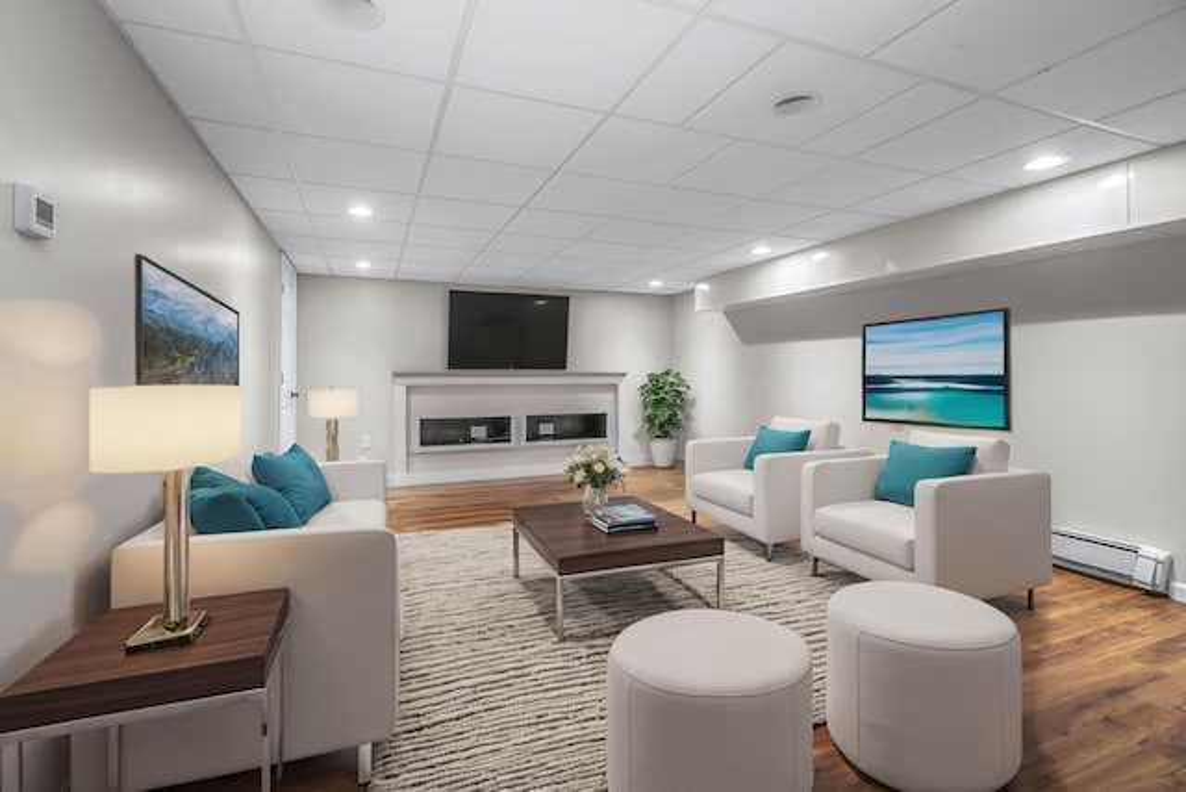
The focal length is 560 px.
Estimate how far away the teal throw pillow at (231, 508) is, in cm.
185.0
